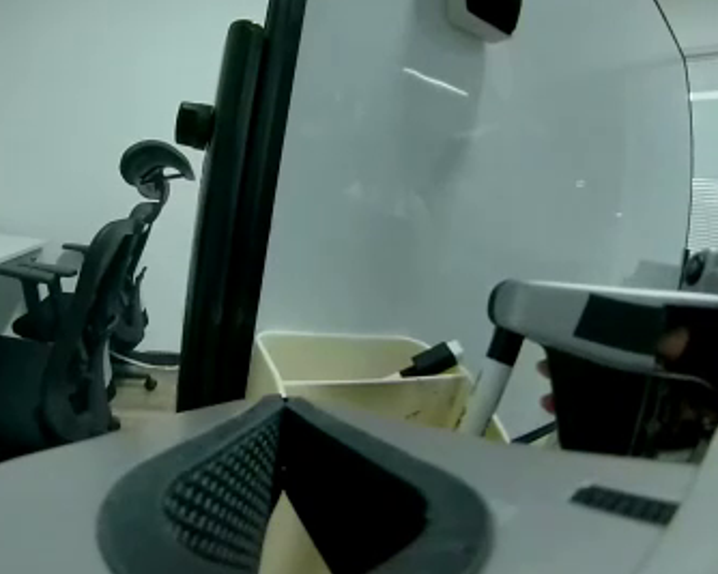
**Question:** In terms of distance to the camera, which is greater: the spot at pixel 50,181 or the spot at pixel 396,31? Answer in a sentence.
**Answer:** That's the spot at pixel 50,181.

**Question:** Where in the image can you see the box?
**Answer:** 332,360

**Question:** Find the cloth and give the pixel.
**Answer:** This photo doesn't show any cloth.

